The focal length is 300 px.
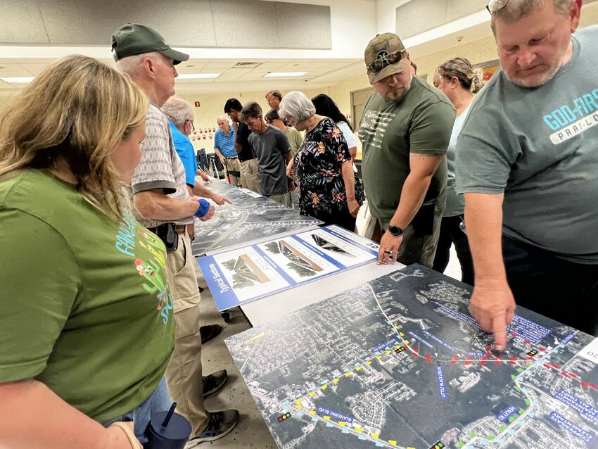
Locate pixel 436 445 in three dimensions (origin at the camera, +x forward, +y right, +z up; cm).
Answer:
(55, 25, -40)

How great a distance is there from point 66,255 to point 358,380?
2.08 ft

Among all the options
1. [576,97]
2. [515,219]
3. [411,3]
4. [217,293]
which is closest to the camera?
[576,97]

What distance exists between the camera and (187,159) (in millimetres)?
1490

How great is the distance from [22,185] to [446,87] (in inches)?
84.5

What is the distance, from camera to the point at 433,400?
0.63 m

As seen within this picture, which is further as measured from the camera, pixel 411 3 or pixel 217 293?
pixel 411 3

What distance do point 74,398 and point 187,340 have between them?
81cm

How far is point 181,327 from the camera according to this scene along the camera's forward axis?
49.9 inches

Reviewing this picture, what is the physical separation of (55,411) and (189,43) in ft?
17.0

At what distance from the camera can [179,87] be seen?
736 cm

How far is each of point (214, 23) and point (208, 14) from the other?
14 centimetres

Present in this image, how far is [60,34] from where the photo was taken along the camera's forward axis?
12.7ft

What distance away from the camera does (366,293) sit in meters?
1.03

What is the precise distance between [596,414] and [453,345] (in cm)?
27

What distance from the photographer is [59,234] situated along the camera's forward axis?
0.45m

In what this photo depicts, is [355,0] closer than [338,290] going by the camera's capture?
No

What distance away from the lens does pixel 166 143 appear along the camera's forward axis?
1.07m

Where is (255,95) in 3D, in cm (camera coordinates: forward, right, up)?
(909, -133, 391)

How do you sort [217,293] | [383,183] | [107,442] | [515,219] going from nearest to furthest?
[107,442] < [515,219] < [217,293] < [383,183]

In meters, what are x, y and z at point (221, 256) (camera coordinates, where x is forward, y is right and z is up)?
(1.54, -0.40, -0.16)

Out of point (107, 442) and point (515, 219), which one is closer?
point (107, 442)

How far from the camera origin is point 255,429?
1.49 meters
